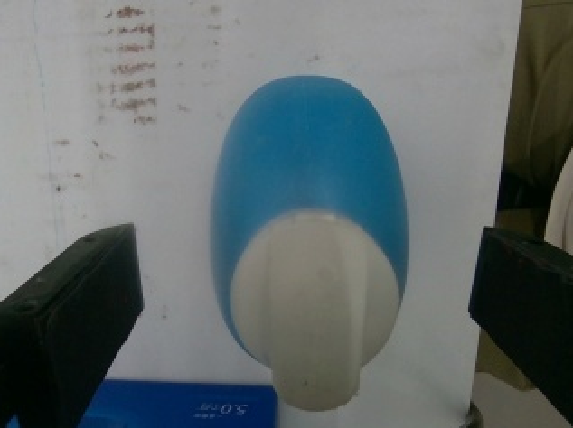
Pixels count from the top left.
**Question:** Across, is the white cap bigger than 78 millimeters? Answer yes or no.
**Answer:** no

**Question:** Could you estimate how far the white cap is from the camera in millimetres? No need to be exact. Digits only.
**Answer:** 68

